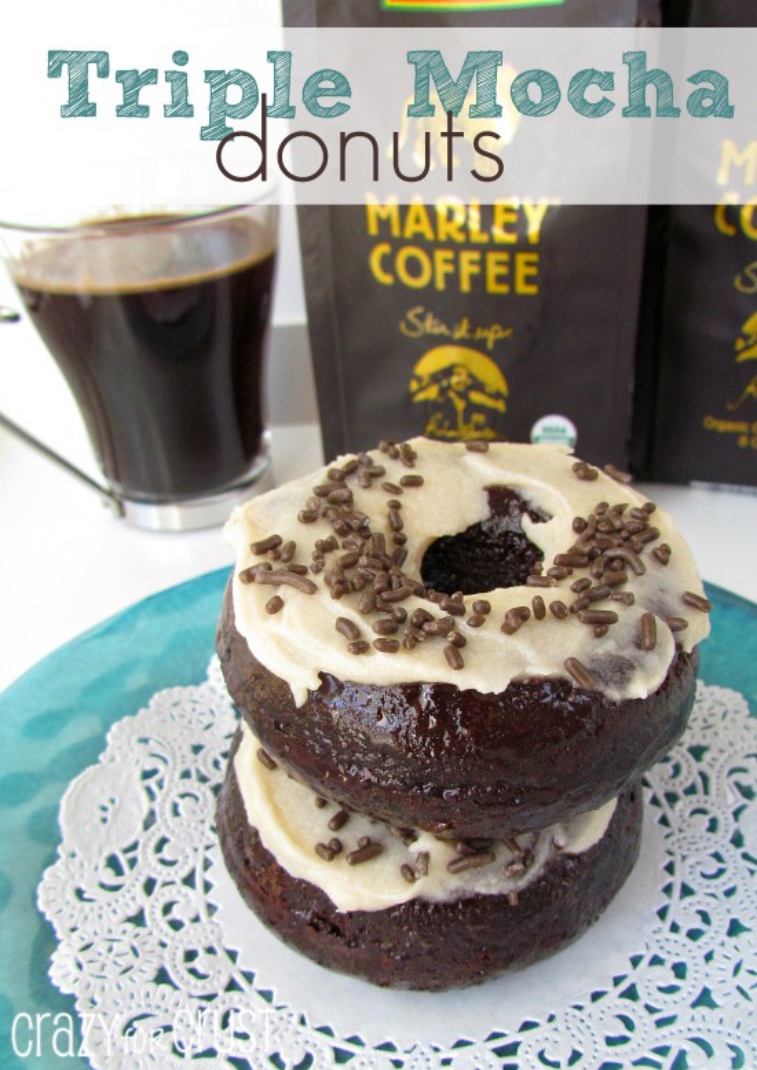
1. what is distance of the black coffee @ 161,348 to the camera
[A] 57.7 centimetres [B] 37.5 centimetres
[B]
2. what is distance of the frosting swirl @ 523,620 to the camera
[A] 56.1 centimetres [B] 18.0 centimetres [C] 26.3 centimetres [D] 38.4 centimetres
[C]
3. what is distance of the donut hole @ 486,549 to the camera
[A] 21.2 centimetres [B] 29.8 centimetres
[B]
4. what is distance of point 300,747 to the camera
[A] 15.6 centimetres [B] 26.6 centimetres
[B]
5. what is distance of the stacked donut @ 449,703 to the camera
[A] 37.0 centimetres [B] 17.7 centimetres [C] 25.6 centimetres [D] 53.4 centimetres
[C]
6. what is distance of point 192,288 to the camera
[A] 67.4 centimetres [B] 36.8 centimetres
[B]
